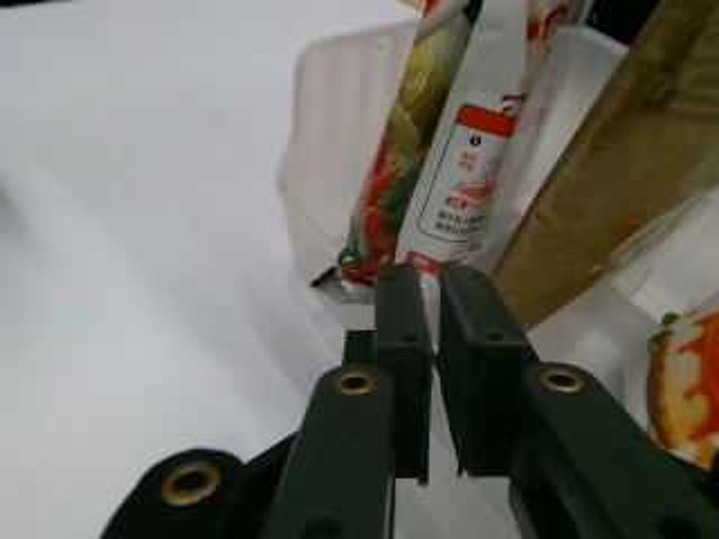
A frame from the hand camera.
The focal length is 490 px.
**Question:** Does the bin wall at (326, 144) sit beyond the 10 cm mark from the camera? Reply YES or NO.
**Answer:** YES

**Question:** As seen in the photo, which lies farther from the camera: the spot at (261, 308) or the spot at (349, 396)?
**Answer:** The spot at (261, 308)

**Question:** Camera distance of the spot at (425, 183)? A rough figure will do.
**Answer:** 14 cm

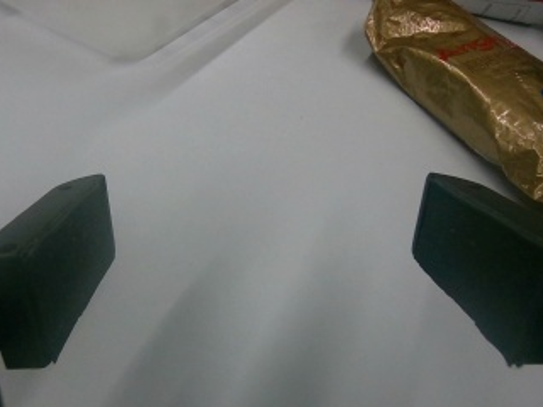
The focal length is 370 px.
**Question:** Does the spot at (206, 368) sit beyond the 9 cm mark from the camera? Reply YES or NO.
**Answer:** YES

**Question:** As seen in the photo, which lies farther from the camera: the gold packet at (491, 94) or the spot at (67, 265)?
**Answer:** The gold packet at (491, 94)

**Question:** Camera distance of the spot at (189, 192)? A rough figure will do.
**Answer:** 16 cm

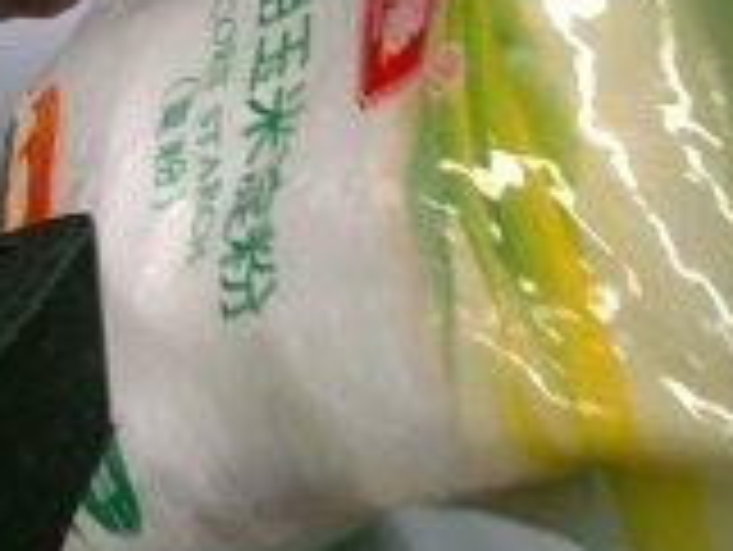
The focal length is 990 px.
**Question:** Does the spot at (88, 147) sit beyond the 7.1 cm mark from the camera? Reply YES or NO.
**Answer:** YES

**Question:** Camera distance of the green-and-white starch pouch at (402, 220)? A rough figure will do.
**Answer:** 10 cm

